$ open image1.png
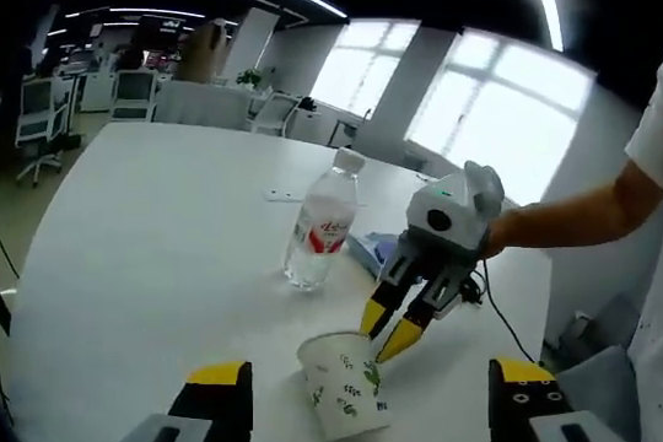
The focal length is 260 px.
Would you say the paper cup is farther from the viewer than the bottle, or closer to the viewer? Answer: closer
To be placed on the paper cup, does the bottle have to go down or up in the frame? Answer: down
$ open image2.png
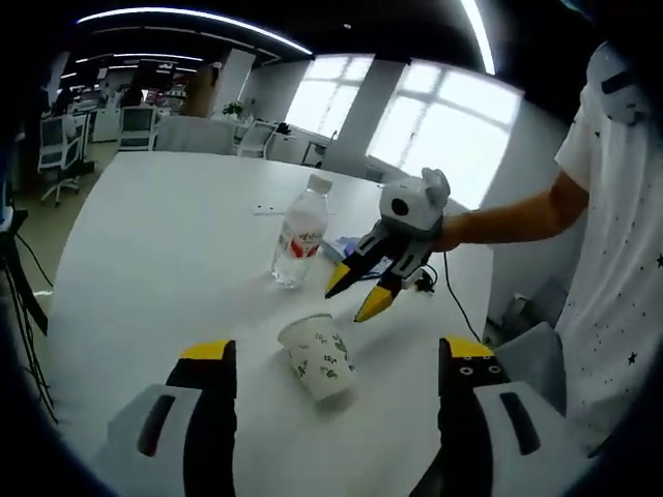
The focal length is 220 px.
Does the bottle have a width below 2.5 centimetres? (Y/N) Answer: N
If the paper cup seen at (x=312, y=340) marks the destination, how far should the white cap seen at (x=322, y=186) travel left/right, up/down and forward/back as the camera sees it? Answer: left by 0.4 centimetres, down by 16.7 centimetres, back by 7.7 centimetres
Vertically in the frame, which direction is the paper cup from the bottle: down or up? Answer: down
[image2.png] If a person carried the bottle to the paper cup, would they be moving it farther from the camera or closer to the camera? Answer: closer
